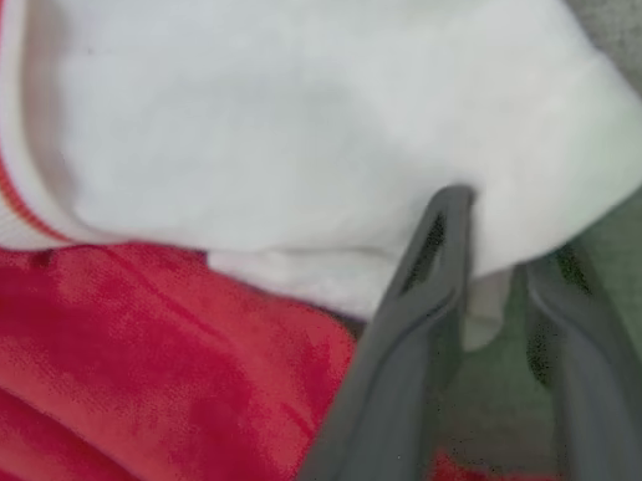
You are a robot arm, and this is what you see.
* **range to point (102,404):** 4.1 inches
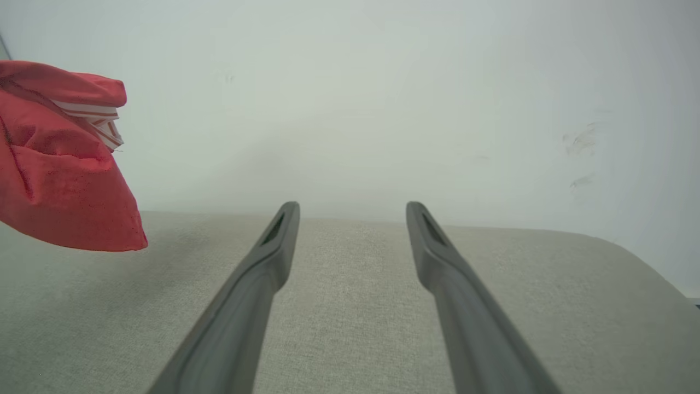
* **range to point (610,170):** 20.6 inches
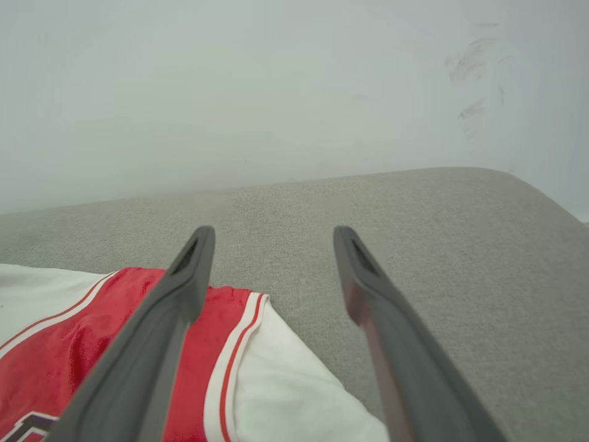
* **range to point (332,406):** 7.0 inches
